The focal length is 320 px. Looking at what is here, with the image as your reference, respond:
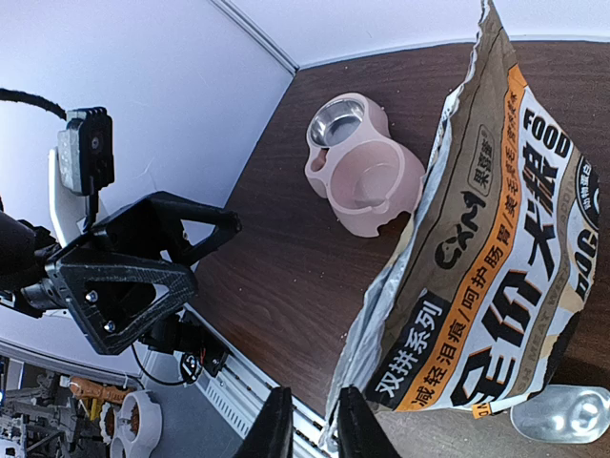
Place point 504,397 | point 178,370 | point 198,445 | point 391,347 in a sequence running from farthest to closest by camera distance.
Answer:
point 178,370 > point 198,445 > point 504,397 > point 391,347

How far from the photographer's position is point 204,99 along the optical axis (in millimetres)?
758

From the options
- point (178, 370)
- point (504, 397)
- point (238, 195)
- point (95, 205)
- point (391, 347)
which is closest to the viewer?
point (391, 347)

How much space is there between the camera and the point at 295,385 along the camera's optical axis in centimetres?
45.6

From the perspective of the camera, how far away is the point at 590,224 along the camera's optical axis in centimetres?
18.0

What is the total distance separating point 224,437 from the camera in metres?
0.493

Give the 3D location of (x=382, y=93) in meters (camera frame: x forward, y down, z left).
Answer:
(0.602, -0.268, -0.146)

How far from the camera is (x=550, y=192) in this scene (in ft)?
0.583

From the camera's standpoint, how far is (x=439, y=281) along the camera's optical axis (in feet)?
0.467

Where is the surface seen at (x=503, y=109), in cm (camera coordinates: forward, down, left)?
(16.5, -7.2, -11.9)

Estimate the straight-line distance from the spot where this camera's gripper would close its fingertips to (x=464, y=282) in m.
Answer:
0.096

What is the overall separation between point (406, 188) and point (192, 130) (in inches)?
22.27

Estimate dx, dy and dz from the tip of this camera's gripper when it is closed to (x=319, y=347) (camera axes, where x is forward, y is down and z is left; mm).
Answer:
(370, 126, -13)

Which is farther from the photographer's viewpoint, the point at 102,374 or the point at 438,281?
the point at 102,374

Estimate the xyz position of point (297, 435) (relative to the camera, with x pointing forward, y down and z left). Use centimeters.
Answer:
(41.6, 31.2, 1.8)

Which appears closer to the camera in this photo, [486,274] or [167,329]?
[486,274]

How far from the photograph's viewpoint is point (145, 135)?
2.205 feet

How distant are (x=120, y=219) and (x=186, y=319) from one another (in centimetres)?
56.5

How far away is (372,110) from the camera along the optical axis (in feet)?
1.757

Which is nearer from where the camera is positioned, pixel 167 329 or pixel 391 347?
pixel 391 347

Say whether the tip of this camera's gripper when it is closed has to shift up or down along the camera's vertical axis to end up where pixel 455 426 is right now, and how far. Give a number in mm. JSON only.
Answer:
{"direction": "down", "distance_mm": 175}

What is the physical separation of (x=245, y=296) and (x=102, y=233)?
0.443 m

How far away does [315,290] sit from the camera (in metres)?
0.511

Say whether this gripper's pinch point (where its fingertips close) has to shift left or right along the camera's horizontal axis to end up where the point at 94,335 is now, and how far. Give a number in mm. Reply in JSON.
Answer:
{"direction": "left", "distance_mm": 128}

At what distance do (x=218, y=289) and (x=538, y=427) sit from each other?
621 millimetres

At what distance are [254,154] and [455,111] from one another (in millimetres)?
724

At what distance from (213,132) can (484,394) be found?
81.1 cm
